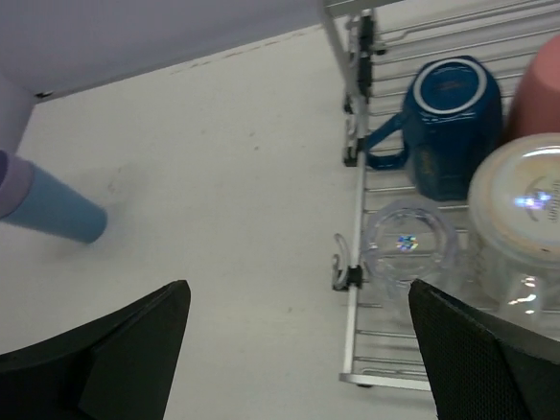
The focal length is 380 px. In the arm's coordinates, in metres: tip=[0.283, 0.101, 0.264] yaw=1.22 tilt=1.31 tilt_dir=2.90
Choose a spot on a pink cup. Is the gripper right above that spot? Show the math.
Pink cup: pixel (557, 93)
Where the gripper would land: (399, 351)
Error right in the image: about 0.141 m
Error up in the image: about 0.140 m
Image right, in the arm's axes = (cos(yaw), sin(yaw)) = (cos(1.22), sin(1.22)) = (0.344, 0.939)
Image up, in the arm's axes = (-sin(yaw), cos(yaw)) = (-0.939, 0.344)
Move = error right * image right + error up * image up = 0.141 * (0.344, 0.939) + 0.140 * (-0.939, 0.344) = (-0.083, 0.181) m
Target = tip + move = (0.283, 0.101) + (-0.083, 0.181) = (0.200, 0.282) m
Distance to move = sqrt((-0.083)^2 + 0.181^2) = 0.199 m
Lined up (within 0.02 m)? 0.199 >= 0.02, so no
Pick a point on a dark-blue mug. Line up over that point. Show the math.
Dark-blue mug: pixel (449, 119)
Where the gripper would land: (399, 351)
Error right in the image: about 0.073 m
Error up in the image: about 0.133 m
Image right, in the arm's axes = (cos(yaw), sin(yaw)) = (cos(1.22), sin(1.22)) = (0.344, 0.939)
Image up, in the arm's axes = (-sin(yaw), cos(yaw)) = (-0.939, 0.344)
Move = error right * image right + error up * image up = 0.073 * (0.344, 0.939) + 0.133 * (-0.939, 0.344) = (-0.100, 0.114) m
Target = tip + move = (0.283, 0.101) + (-0.100, 0.114) = (0.183, 0.215) m
Distance to move = sqrt((-0.100)^2 + 0.114^2) = 0.152 m
Already lined up (within 0.02 m)? 0.152 >= 0.02, so no
